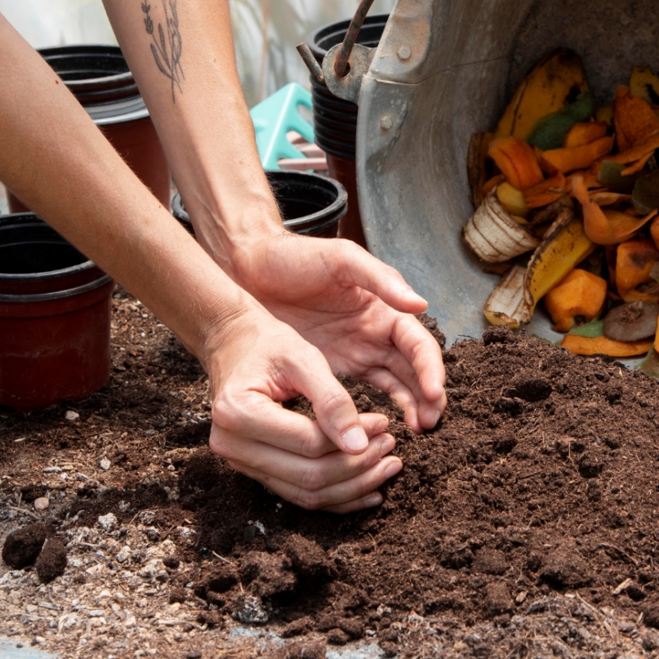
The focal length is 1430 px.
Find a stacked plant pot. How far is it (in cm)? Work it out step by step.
Pixel: (341, 118)
Edges: (340, 22), (341, 236)
Size in pixels = sqrt((341 - 340)^2 + (236 - 22)^2) = 214 px
True size ≈ 19.9 cm
Distance = focal length * true size / size in pixels = 1430 * 19.9 / 214 = 133.0 cm
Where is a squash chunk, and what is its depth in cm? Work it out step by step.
Pixel: (604, 346)
Edges: (563, 344), (648, 349)
Size in pixels = sqrt((648 - 563)^2 + (349 - 344)^2) = 85 px
True size ≈ 6.7 cm
Distance = focal length * true size / size in pixels = 1430 * 6.7 / 85 = 112.7 cm
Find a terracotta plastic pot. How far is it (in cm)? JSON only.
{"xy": [32, 312], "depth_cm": 105.2}
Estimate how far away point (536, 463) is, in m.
0.918
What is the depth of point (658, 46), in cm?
122.7
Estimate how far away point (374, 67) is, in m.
1.067
